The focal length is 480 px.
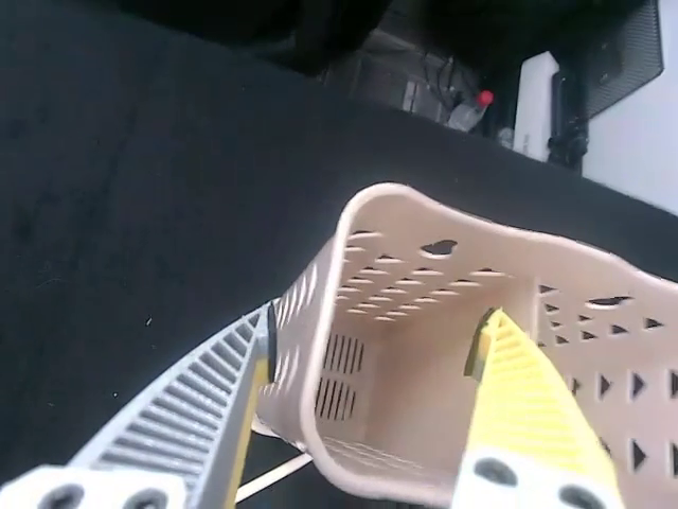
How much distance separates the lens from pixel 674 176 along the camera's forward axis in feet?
2.815

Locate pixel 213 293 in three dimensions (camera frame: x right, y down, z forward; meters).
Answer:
(-0.074, 0.030, 0.317)

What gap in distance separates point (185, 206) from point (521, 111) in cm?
103.3

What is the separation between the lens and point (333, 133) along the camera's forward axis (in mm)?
370

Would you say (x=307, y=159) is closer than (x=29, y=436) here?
No

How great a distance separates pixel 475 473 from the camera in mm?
77

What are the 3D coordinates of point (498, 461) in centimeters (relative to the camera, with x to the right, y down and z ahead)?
(2.8, 3.5, 7.9)

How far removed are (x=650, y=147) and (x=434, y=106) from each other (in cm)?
46.2

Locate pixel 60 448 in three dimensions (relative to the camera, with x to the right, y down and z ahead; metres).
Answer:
(-0.151, 0.113, 0.274)

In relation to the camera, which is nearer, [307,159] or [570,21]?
[307,159]

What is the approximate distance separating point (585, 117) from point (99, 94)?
1.026 meters

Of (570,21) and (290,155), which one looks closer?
(290,155)

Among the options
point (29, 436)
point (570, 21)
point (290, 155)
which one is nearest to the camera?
point (29, 436)

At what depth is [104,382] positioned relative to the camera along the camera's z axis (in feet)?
0.945

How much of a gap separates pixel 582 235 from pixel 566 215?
21 millimetres

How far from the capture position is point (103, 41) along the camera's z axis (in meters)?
0.339

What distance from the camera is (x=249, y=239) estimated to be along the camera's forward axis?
332 millimetres

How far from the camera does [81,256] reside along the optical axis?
30.3 cm

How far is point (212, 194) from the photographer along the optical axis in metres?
0.334

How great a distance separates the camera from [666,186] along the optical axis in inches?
34.23

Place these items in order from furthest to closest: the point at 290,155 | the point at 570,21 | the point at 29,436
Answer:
the point at 570,21, the point at 290,155, the point at 29,436

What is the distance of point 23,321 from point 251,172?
17.0cm

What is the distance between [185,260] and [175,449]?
0.803 ft
